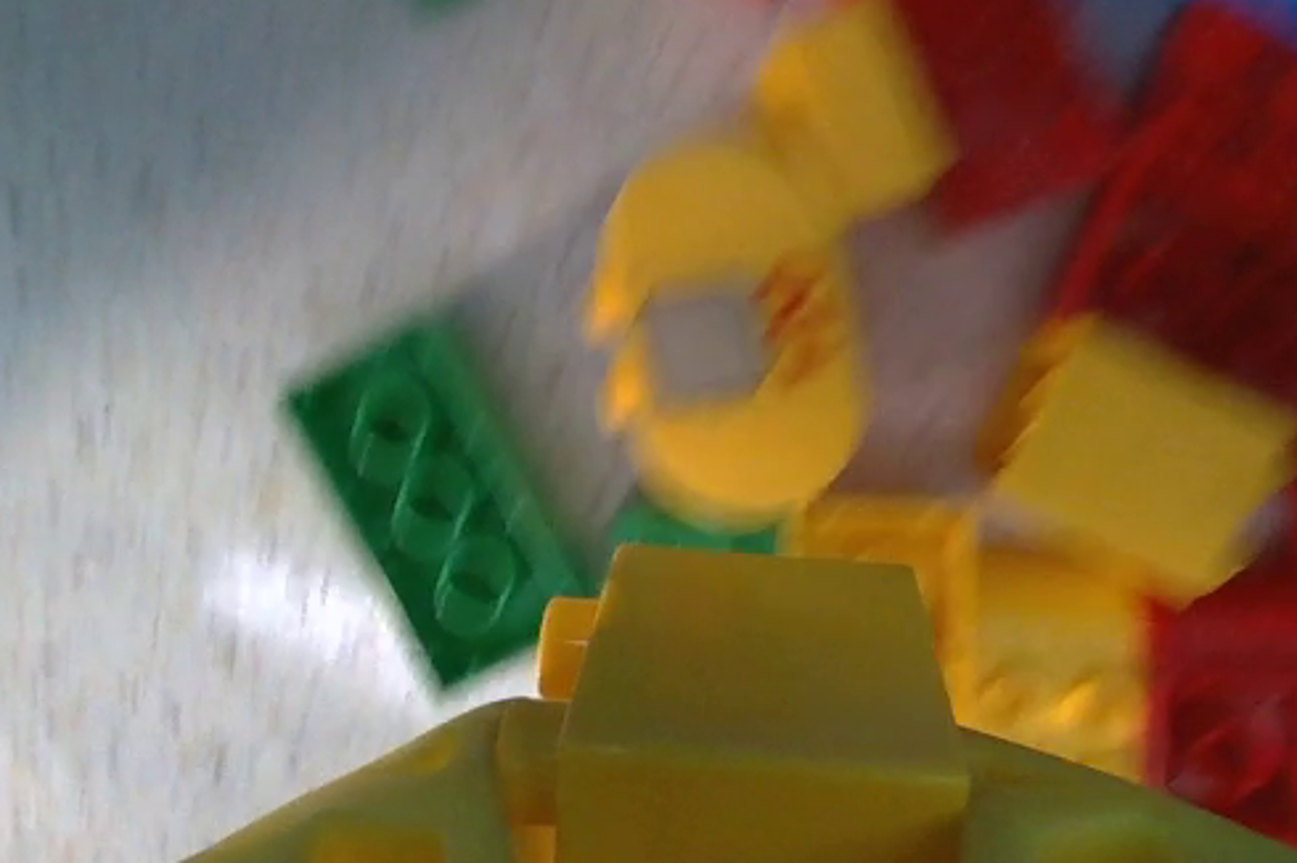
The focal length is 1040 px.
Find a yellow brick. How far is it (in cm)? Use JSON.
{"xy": [1142, 456], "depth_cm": 16.9}
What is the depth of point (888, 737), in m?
0.072
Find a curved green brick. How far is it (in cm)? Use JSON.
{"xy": [401, 430], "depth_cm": 18.7}
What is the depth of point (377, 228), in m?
0.204
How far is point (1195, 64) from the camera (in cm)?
17.4
